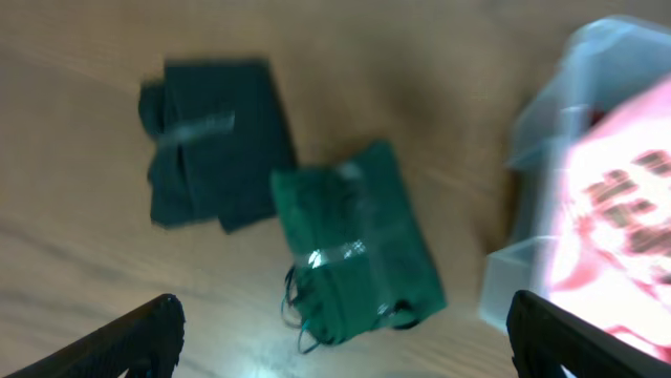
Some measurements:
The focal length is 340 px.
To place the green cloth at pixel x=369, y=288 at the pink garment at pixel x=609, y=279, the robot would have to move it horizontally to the right in the image.
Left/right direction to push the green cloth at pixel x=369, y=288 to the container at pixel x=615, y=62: right.
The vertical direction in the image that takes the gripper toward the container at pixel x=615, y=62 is up.
